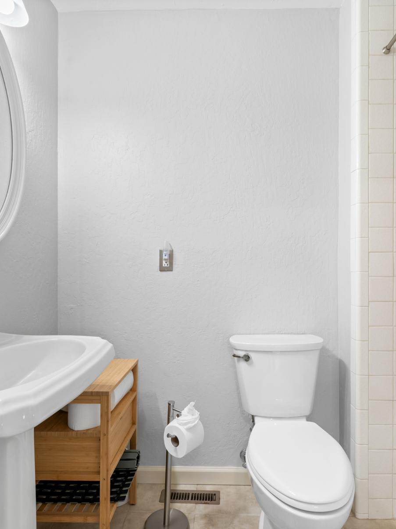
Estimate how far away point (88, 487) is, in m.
1.31
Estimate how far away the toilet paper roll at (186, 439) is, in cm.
139.8
